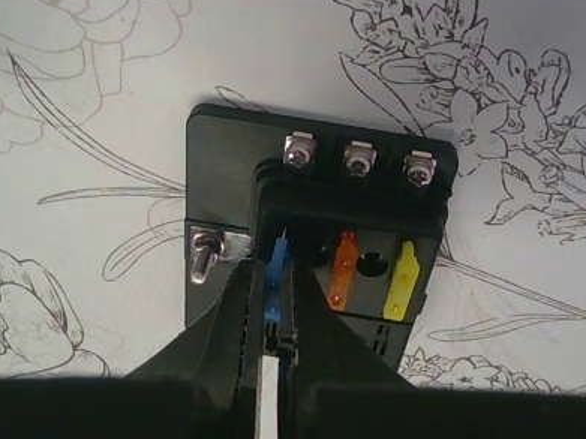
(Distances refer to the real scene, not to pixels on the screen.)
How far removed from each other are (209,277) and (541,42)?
0.358 feet

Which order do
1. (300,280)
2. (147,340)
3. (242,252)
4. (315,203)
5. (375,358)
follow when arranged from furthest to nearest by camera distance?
(147,340), (242,252), (315,203), (300,280), (375,358)

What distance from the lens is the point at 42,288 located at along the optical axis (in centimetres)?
20.4

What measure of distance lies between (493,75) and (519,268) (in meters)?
0.062

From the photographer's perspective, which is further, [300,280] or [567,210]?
[567,210]

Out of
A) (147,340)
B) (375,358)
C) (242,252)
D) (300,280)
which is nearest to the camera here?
(375,358)

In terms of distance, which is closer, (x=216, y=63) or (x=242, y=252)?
(x=216, y=63)

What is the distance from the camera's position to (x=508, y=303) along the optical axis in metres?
0.182

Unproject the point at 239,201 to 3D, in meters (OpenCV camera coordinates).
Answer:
(-0.015, -0.005, 0.163)

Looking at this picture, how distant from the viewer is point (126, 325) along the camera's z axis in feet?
0.689

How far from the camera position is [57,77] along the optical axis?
0.504 feet

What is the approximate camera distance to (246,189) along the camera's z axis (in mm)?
160

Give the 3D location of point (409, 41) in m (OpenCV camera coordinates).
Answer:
(0.027, -0.042, 0.137)

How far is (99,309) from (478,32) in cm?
15.2

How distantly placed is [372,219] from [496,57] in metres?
0.048

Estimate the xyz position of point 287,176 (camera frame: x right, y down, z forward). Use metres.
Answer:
(-0.002, -0.011, 0.152)

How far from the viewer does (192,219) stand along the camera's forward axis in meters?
0.169

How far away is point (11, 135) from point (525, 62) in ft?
0.457

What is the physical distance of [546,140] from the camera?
0.148 metres

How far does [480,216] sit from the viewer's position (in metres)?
0.164

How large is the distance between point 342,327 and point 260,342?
0.015 meters

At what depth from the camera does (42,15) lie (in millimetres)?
144

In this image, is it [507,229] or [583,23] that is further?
[507,229]
